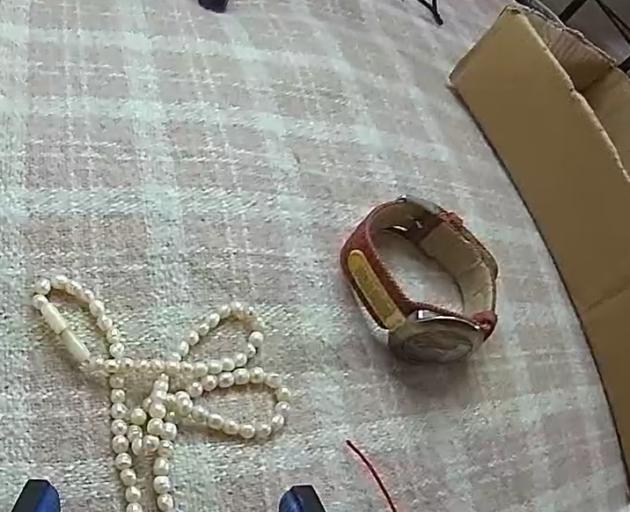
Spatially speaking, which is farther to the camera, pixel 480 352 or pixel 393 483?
pixel 480 352

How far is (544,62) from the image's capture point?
0.24 meters

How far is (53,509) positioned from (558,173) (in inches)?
10.16

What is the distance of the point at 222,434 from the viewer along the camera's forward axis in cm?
13.7

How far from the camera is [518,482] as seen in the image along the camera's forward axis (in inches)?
7.33

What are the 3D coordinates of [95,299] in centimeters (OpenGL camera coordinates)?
(-5.9, -1.1, -13.8)

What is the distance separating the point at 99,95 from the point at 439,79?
0.654 ft

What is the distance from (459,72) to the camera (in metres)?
0.30

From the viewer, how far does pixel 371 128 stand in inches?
9.37

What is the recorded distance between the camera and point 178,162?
17.5 centimetres

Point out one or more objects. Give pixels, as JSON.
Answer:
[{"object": "white pearl necklace", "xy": [155, 411]}]

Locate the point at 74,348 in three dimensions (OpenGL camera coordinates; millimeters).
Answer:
(-60, -23, -126)

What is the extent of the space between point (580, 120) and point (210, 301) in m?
0.20

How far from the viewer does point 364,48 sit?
0.28m

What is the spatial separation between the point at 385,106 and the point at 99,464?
8.00 inches

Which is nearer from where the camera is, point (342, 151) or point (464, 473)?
point (464, 473)

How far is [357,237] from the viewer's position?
0.596ft

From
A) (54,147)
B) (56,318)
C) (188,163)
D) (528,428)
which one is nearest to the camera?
(56,318)
